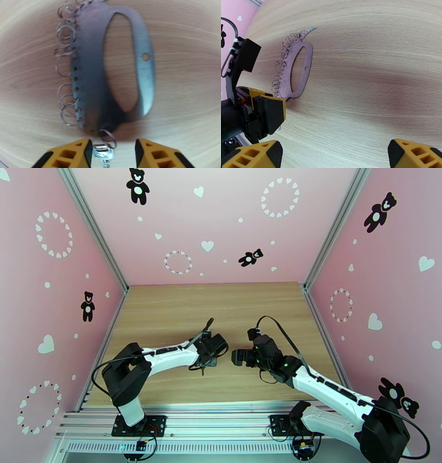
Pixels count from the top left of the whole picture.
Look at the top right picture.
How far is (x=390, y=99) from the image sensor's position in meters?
0.17

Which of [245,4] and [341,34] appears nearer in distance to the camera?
[341,34]

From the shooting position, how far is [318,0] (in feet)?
0.95

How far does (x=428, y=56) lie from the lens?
0.15m

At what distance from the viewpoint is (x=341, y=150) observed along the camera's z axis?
180mm

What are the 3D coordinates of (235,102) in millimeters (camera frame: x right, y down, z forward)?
(-130, 23, 128)

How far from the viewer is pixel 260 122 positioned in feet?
0.51

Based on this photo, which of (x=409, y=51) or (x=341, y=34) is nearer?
(x=409, y=51)

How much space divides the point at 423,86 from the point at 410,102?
0.106ft

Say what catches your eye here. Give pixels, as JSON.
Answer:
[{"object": "keyring", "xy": [297, 68]}]

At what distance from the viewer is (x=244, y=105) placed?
0.440 feet

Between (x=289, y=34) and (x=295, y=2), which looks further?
(x=295, y=2)

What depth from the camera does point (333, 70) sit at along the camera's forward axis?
21.8 cm

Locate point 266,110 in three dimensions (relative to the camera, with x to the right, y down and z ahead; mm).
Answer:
(-93, 36, 157)

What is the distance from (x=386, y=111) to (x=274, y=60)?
286 millimetres

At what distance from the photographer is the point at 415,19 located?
0.17 metres

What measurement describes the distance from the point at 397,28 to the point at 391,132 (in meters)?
0.17

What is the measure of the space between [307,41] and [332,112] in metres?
0.17
